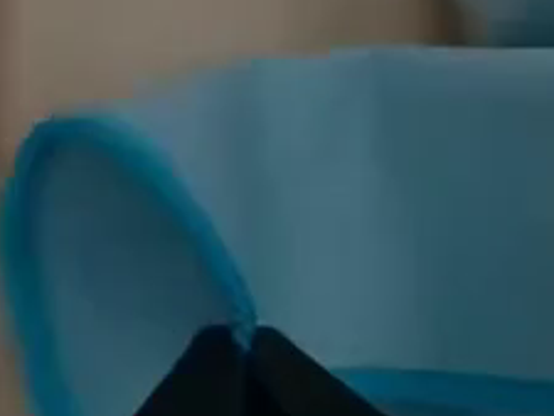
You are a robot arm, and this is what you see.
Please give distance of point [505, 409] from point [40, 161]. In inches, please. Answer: 3.4in
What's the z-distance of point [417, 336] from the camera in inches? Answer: 5.4in
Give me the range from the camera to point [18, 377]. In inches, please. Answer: 5.3in
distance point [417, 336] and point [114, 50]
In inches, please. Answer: 3.0in
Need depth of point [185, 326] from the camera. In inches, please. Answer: 5.1in
